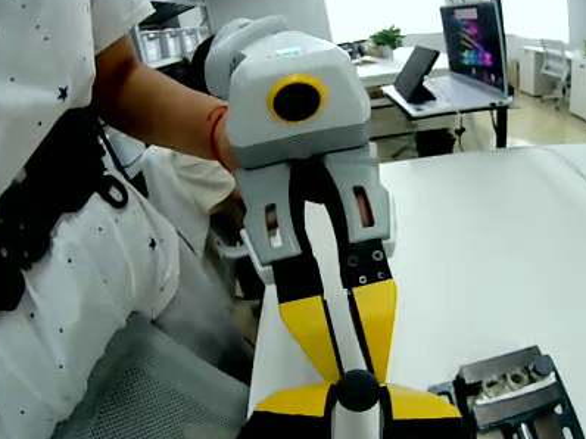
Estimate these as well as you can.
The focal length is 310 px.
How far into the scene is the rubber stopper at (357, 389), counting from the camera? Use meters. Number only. 0.11
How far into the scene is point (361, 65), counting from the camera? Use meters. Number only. 2.27
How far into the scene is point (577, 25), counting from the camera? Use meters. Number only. 2.33
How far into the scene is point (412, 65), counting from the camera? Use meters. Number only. 0.71
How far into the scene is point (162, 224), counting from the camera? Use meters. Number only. 0.31
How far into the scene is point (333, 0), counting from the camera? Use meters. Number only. 3.31
